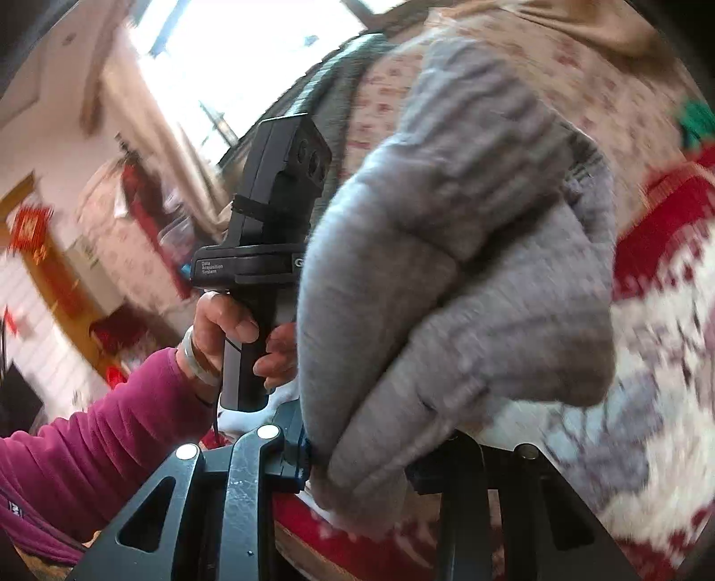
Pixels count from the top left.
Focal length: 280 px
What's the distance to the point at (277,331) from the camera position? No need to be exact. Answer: 18 centimetres
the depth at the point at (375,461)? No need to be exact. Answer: 7 centimetres
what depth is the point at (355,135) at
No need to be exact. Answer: 55 centimetres
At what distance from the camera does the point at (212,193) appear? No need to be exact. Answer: 102 centimetres
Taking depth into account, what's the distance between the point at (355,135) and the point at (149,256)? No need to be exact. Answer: 142 centimetres
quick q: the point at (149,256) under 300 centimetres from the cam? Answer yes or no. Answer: Yes
